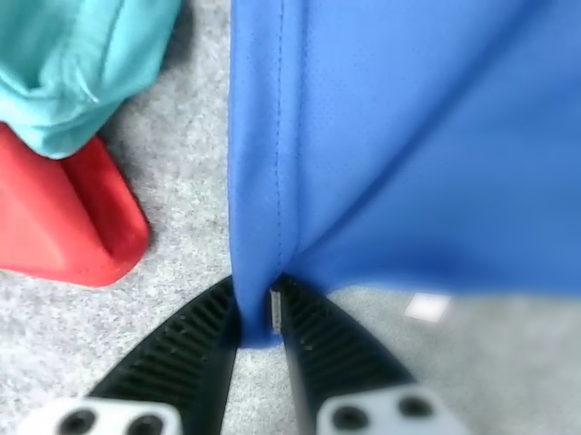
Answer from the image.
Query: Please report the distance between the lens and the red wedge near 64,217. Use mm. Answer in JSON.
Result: {"result_mm": 121}
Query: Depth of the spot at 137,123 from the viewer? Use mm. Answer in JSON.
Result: {"result_mm": 137}
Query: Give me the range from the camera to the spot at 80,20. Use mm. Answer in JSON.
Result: {"result_mm": 100}
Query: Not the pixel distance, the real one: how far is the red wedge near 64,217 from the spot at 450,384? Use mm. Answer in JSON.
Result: {"result_mm": 161}
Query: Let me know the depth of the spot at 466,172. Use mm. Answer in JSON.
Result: {"result_mm": 136}
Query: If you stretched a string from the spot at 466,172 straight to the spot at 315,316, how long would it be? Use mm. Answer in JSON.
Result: {"result_mm": 73}
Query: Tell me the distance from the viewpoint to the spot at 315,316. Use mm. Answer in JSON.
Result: {"result_mm": 105}
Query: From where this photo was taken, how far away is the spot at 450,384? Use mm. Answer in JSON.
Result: {"result_mm": 173}
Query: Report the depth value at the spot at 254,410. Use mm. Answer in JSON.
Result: {"result_mm": 178}
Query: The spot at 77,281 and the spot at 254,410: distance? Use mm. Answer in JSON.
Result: {"result_mm": 93}
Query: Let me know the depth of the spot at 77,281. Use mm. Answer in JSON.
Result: {"result_mm": 138}
